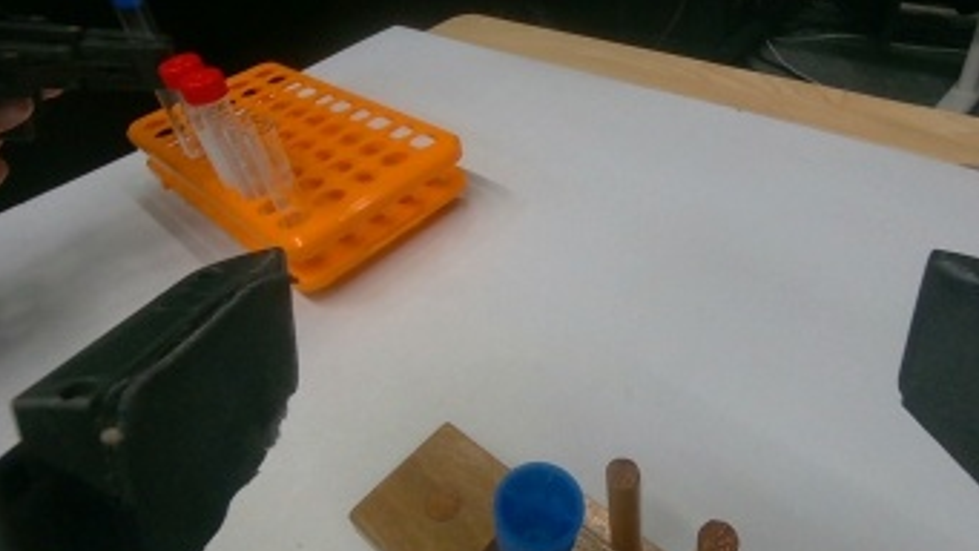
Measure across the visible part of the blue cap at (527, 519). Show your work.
Actual span ≈ 1.5 cm
Edge pixels: (495, 519), (581, 519)
Apparent span = 581 − 495 = 86 px
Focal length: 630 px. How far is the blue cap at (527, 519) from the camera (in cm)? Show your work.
Depth = focal length × actual span ÷ apparent span = 630 × 1.5 ÷ 86 = 11.0 cm
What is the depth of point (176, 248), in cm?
40.4
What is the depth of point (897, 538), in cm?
21.3
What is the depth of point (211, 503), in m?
0.068
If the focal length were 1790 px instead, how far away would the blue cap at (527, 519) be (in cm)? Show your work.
Depth = focal length × actual span ÷ apparent span = 1790 × 1.5 ÷ 86 = 31.2 cm
